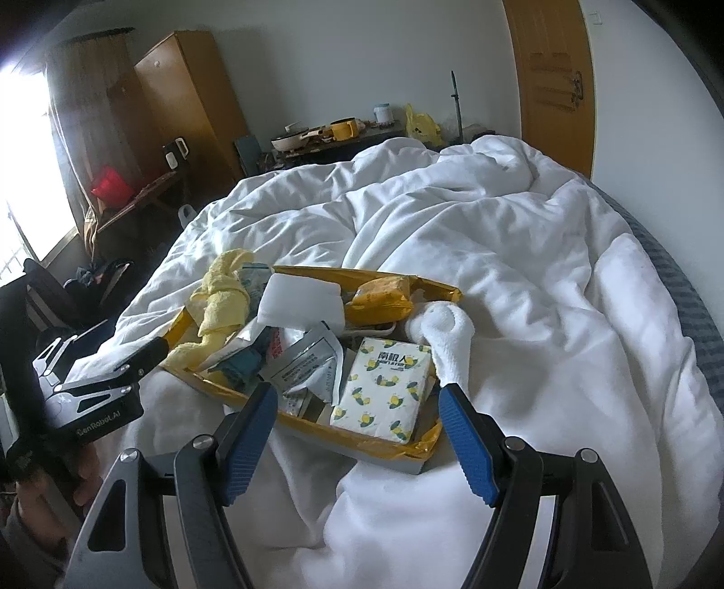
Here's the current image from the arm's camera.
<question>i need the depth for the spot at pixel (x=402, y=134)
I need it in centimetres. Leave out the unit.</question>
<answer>160.3</answer>
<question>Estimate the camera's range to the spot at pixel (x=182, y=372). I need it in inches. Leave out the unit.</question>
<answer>8.6</answer>
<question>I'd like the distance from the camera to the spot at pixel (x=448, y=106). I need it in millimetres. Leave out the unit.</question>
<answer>1711</answer>
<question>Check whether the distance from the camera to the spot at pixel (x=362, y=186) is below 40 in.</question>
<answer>yes</answer>
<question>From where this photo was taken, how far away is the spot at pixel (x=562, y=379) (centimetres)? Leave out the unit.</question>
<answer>16.2</answer>
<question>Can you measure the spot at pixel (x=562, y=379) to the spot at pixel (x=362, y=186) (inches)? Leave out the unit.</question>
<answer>21.4</answer>
